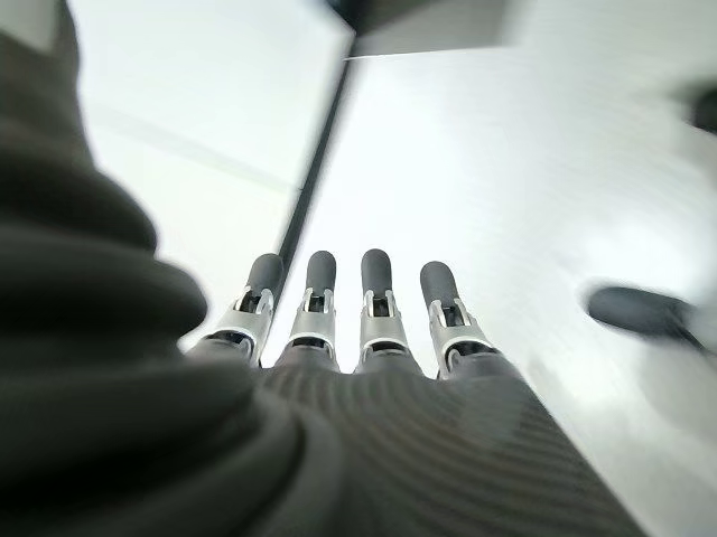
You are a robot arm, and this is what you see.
The distance from the camera to the spot at pixel <229, 45> is 58.0 centimetres.
The straight-line distance between the spot at pixel <229, 45> and the spot at pixel <621, 140> is 65.0 centimetres.
The scene depth at the spot at pixel <220, 158> is 64.2 centimetres.
From the spot at pixel <245, 187> to the spot at pixel <187, 165> it is 12.2 centimetres.
The spot at pixel <621, 140> has a depth from the camera of 49.7 centimetres.
